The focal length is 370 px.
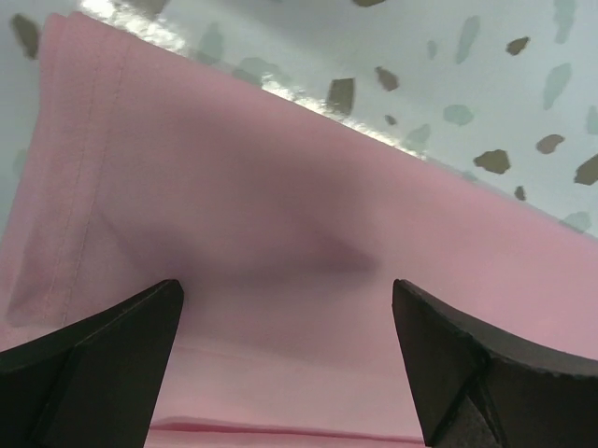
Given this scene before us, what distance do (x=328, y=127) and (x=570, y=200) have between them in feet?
0.433

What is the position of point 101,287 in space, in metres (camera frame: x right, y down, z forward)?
(-0.080, 0.023, 0.141)

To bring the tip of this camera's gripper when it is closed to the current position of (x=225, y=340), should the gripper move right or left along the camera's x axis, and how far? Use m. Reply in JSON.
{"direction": "left", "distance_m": 0.027}

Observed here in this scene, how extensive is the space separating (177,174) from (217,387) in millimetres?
98

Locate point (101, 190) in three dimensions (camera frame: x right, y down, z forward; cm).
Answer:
(-7.4, -1.3, 13.1)

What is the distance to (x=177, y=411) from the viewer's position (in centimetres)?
16.2

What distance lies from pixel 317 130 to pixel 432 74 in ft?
0.169

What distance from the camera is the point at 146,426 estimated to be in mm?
115

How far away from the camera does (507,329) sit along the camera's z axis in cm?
20.0

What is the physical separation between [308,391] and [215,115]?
136mm

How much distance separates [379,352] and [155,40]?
0.165 meters

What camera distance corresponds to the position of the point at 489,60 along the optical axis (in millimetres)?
147

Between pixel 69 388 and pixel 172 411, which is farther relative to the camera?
pixel 172 411

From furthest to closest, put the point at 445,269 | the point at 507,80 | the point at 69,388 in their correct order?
the point at 445,269
the point at 507,80
the point at 69,388

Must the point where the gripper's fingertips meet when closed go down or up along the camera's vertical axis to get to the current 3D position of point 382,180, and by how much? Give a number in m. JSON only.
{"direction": "up", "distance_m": 0.044}

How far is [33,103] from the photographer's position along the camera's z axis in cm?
11.9

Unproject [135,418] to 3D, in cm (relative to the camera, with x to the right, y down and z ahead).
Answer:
(-5.0, 5.7, 10.6)

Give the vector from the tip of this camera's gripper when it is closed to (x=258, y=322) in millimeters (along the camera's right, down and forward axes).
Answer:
(-13, 18, 13)

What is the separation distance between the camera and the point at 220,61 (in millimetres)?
127

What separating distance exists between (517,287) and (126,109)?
20.1 centimetres

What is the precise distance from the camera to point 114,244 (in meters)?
0.138

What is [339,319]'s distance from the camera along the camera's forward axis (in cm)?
17.1

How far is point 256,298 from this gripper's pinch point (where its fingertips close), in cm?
1.7

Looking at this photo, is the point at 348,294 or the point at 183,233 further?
the point at 348,294

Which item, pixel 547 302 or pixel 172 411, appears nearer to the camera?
pixel 172 411

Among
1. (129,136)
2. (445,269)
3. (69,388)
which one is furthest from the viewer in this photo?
(445,269)

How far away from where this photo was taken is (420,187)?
159mm
